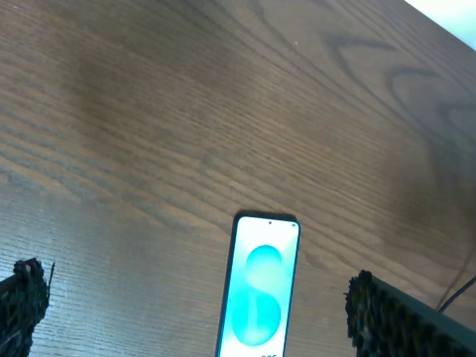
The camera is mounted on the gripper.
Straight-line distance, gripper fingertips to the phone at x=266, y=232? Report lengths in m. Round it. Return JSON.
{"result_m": 0.24}
